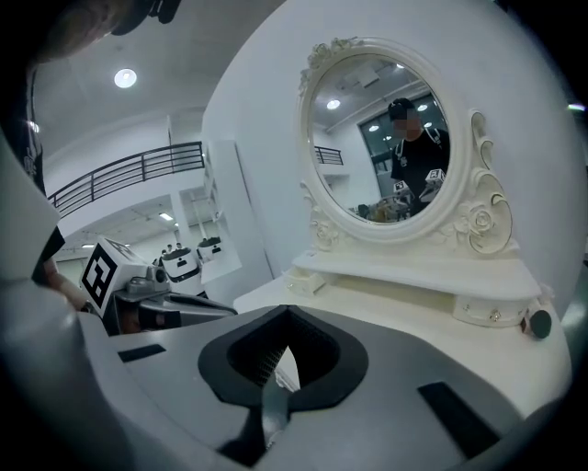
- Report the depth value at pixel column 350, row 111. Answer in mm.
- 357 mm
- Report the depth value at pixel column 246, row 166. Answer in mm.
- 1061 mm
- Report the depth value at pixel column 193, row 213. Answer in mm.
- 3284 mm
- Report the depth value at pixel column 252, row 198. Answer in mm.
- 1144 mm
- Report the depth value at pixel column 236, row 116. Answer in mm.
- 985 mm
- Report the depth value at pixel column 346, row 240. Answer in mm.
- 497 mm
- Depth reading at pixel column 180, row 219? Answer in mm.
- 2554 mm
